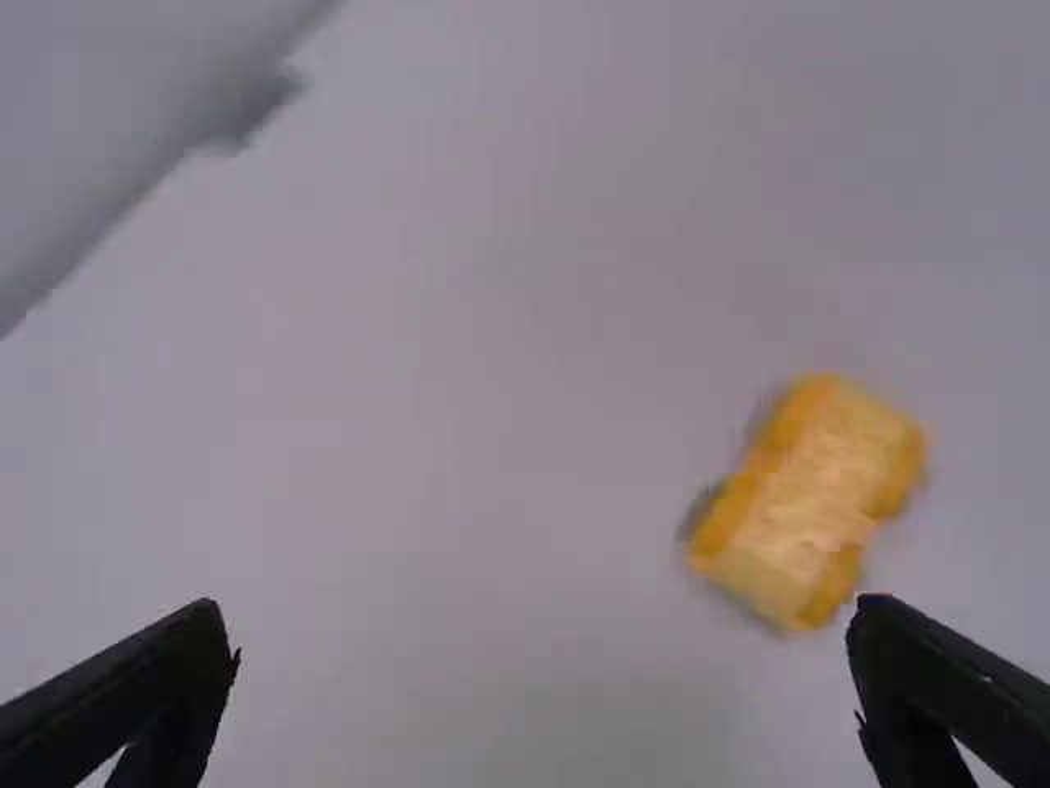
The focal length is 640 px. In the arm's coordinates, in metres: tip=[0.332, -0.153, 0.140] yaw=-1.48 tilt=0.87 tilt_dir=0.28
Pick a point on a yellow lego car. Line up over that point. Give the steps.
Yellow lego car: at (837, 458)
Where the gripper would land: (637, 651)
Gap right in the image ≈ 0.079 m
Gap up in the image ≈ 0.064 m
Image right, in the arm's axes = (cos(yaw), sin(yaw)) = (cos(-1.48), sin(-1.48)) = (0.091, -0.996)
Image up, in the arm's axes = (-sin(yaw), cos(yaw)) = (0.996, 0.091)
Move = gap right × image right + gap up × image up = 0.079 × (0.091, -0.996) + 0.064 × (0.996, 0.091) = (0.071, -0.073) m
Target = tip + move = (0.332, -0.153) + (0.071, -0.073) = (0.403, -0.226) m
Distance to move = √(0.071² + (-0.073)²) = 0.102 m
Already lined up (within 0.02 m)? 0.102 ≥ 0.02, so no
